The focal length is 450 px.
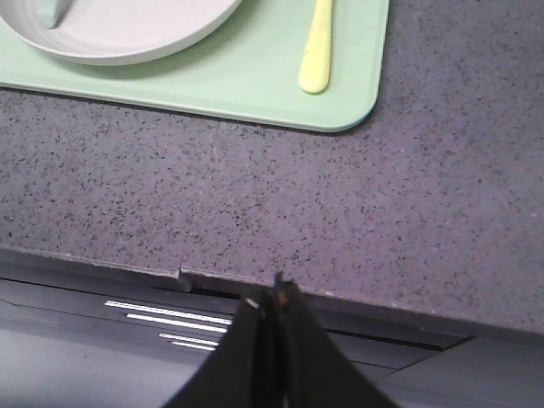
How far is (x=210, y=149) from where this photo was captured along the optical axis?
1.077 feet

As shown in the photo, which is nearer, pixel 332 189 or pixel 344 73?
pixel 332 189

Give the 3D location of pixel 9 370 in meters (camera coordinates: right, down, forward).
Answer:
(-0.604, 0.384, 1.046)

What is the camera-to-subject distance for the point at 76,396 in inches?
40.26

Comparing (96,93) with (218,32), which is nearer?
(96,93)

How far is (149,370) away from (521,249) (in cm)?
93.3

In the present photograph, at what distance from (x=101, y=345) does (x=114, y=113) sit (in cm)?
86.4

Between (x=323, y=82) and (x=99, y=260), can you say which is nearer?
(x=99, y=260)

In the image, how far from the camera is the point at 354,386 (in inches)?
2.79

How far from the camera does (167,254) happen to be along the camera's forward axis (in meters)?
0.296

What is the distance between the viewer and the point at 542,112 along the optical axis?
32.9 centimetres

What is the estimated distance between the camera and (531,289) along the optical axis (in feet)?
0.910

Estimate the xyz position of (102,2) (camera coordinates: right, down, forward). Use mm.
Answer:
(-146, -173, 387)

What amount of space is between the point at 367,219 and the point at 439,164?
0.217ft

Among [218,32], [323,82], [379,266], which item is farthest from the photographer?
[218,32]

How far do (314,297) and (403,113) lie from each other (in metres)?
0.151

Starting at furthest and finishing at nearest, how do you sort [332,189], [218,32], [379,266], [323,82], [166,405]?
[218,32], [323,82], [332,189], [379,266], [166,405]

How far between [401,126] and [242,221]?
0.134m

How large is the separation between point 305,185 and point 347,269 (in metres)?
0.065

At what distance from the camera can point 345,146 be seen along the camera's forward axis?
324 mm

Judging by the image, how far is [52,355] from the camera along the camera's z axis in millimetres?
1055

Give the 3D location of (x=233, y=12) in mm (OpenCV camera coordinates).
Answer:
(-32, -162, 381)

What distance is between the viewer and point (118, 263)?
0.295m
